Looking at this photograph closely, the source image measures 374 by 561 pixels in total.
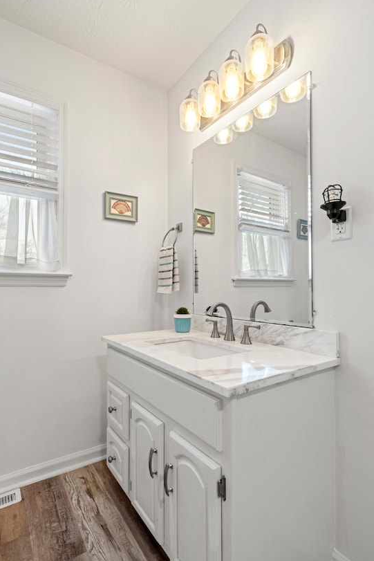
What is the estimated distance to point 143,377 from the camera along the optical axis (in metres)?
1.23

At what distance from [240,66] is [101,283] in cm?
139

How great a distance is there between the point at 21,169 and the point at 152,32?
3.51 ft

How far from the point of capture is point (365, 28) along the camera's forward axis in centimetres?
110

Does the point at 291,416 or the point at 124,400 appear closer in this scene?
the point at 291,416

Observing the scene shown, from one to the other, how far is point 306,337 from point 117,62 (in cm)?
202

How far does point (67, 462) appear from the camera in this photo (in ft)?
5.64

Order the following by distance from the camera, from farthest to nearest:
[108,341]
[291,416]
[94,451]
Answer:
[94,451] > [108,341] > [291,416]

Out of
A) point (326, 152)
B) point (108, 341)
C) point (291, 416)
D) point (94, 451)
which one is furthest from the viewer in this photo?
point (94, 451)

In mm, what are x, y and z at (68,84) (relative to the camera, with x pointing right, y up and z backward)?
(-721, 1179, -1826)

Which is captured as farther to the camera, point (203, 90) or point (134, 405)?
point (203, 90)

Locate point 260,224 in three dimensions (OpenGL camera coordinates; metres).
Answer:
(0.36, 0.27, -1.50)

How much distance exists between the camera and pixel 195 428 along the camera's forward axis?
3.04ft

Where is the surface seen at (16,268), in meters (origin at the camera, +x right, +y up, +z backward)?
(-0.95, 0.06, -1.64)

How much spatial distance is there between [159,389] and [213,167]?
129cm

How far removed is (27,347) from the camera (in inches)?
64.7

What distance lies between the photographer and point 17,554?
1.16m

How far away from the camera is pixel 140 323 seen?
6.79ft

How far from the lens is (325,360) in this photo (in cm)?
110

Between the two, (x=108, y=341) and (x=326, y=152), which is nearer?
(x=326, y=152)

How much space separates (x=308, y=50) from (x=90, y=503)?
90.0 inches

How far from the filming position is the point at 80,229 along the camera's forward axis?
6.01 ft

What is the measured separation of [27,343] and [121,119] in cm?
156
